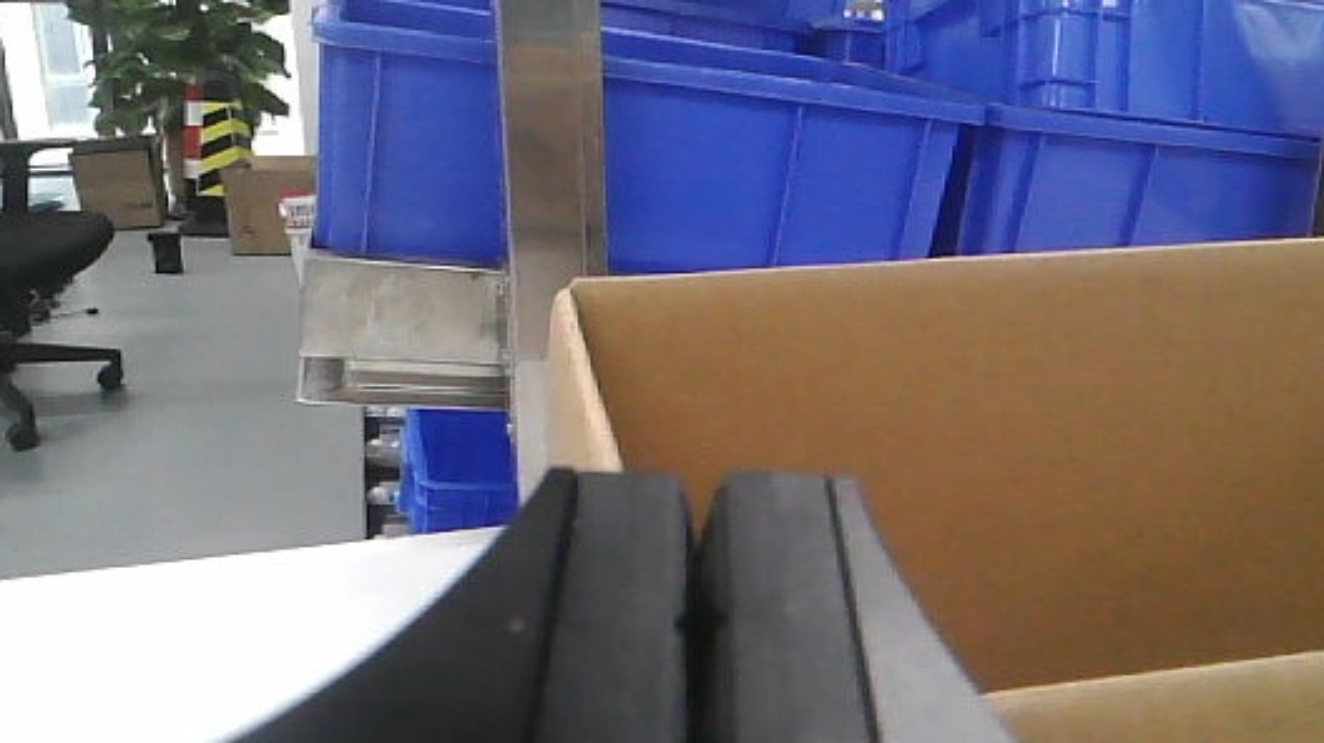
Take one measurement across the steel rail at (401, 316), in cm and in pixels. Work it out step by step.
Actual span ≈ 9.9 cm
Edges: (400, 405), (403, 262)
Span in the image = √((403 − 400)² + (405 − 262)²) = 143 px
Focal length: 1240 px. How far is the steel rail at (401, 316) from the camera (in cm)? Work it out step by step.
Depth = focal length × actual span ÷ span in the image = 1240 × 9.9 ÷ 143 = 85.8 cm
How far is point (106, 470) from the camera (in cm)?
259.0
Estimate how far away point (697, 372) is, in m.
0.474
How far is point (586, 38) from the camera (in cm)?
70.8
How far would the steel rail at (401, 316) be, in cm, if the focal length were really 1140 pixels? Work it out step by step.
Depth = focal length × actual span ÷ span in the image = 1140 × 9.9 ÷ 143 = 78.9 cm
